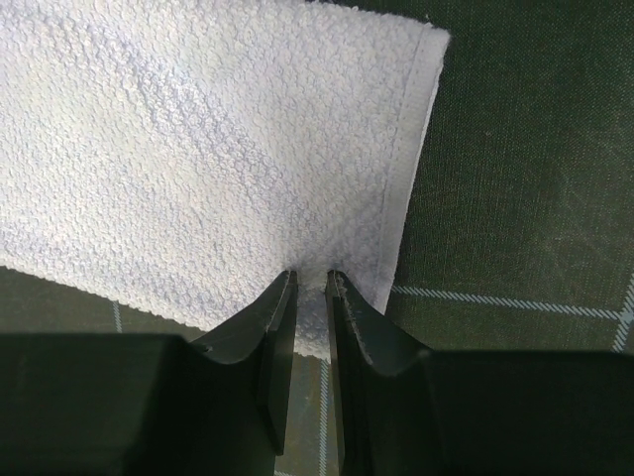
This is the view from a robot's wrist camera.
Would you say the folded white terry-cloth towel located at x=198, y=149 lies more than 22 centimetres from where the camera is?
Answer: no
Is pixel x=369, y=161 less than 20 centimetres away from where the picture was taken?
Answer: yes
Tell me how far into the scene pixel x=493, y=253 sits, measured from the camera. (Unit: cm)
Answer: Estimated at 13.7 centimetres.
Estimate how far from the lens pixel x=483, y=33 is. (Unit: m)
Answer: Pixel x=483, y=33 sits about 0.120 metres away.
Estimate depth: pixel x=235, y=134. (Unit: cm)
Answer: I'd say 13.9 centimetres.
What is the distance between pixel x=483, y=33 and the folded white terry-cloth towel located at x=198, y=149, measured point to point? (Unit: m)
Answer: Around 0.104 metres, point to point.
